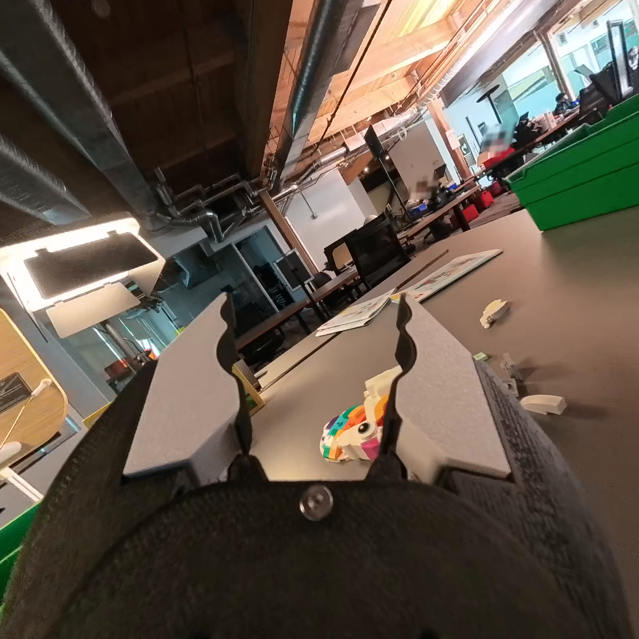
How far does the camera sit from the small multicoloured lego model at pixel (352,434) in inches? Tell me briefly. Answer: 8.3 inches or so.
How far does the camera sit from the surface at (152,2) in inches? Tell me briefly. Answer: 87.2 inches or so.
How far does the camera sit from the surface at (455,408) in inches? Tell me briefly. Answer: 2.9 inches or so.
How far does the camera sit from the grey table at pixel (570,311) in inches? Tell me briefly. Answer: 9.0 inches or so.
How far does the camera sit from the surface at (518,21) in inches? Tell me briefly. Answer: 176.2 inches or so.
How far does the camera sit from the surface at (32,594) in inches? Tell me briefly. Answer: 1.7 inches or so.
